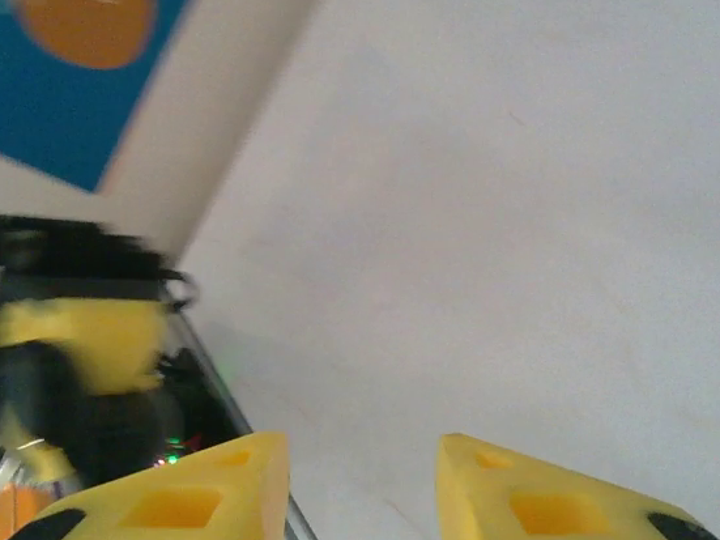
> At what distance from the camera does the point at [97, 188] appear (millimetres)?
706 millimeters
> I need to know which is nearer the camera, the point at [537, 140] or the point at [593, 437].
the point at [593, 437]
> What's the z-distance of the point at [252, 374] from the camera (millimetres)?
511 millimeters
